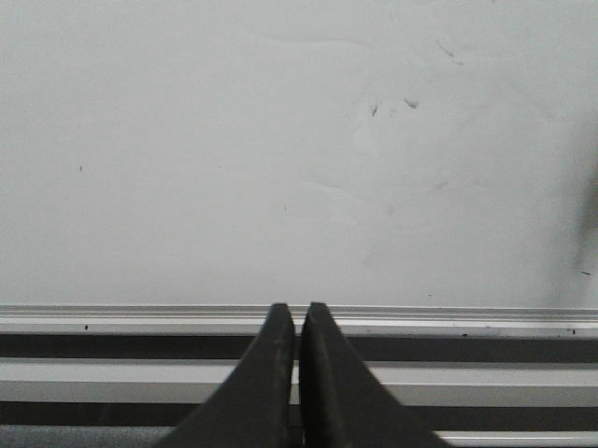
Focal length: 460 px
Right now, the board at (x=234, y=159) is 14 centimeters from the gripper tips.
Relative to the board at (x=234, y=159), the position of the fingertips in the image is lower.
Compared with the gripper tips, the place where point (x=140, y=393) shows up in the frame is lower.
